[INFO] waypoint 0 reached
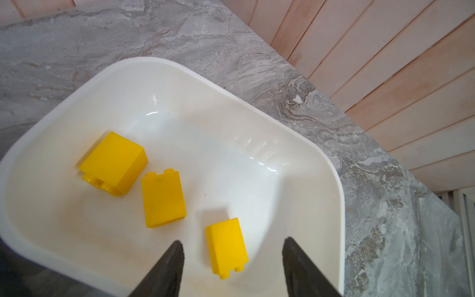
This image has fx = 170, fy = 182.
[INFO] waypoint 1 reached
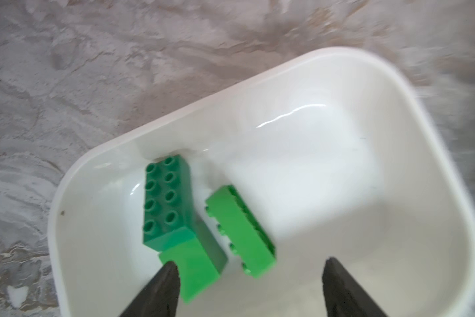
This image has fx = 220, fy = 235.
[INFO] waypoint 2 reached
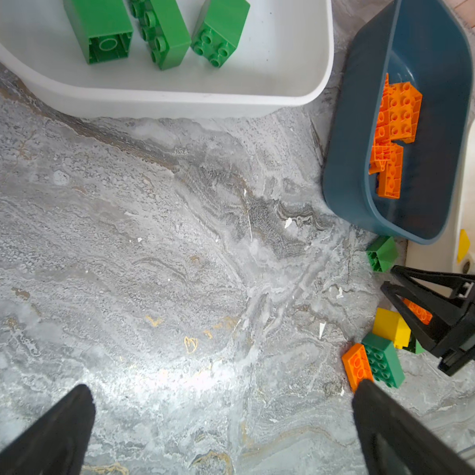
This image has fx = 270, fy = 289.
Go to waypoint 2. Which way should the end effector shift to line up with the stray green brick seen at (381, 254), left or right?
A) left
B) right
B) right
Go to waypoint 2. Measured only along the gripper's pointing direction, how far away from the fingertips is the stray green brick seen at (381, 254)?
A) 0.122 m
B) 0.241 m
B) 0.241 m
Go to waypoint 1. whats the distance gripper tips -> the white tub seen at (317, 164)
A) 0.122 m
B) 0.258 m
A) 0.122 m
